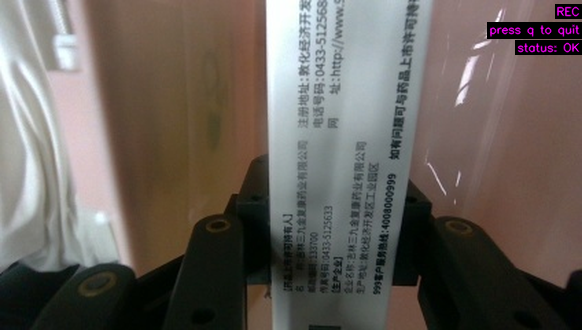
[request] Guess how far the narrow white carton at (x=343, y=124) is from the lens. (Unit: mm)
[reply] About 64 millimeters
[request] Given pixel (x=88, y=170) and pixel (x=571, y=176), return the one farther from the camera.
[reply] Pixel (x=88, y=170)
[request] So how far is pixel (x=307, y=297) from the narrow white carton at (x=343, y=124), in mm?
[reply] About 48 millimeters
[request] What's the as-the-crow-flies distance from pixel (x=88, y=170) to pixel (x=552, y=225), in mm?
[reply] About 340 millimeters
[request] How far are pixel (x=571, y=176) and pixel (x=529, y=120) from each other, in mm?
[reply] About 45 millimeters
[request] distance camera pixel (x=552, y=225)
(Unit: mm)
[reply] About 188 millimeters
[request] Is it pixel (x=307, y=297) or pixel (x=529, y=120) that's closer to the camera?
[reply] Pixel (x=307, y=297)
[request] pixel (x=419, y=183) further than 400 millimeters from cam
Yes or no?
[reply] No
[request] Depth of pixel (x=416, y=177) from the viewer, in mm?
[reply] About 188 millimeters
